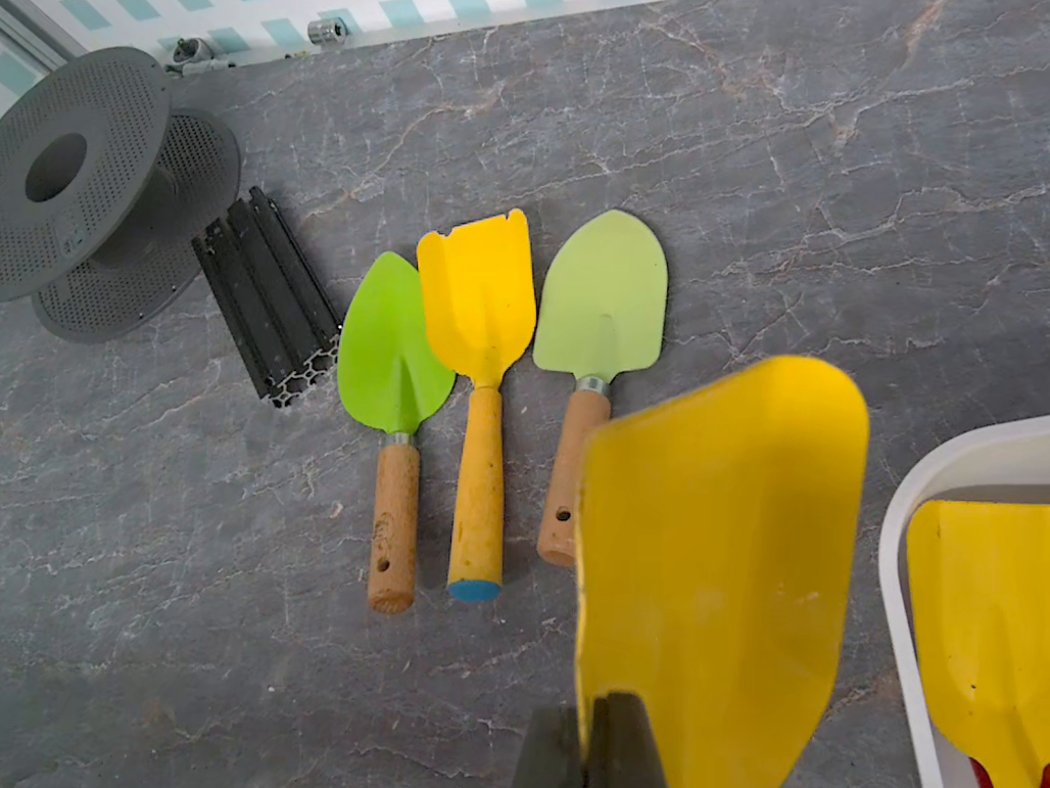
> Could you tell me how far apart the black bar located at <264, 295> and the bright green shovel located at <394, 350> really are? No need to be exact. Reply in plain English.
The direct distance between the black bar and the bright green shovel located at <394, 350> works out to 10 cm.
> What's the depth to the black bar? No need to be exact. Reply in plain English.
The black bar is at a depth of 45 cm.
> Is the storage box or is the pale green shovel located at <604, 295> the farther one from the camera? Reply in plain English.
Depth comparison of the storage box and the pale green shovel located at <604, 295>: the farther is the pale green shovel.
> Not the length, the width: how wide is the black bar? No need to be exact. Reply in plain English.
In reality, the black bar is 7 cm wide.
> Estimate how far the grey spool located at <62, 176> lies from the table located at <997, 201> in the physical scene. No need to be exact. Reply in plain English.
The distance of the table from the grey spool is about 61 cm.
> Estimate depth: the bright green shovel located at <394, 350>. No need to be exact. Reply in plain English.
The bright green shovel located at <394, 350> is at a depth of 41 cm.
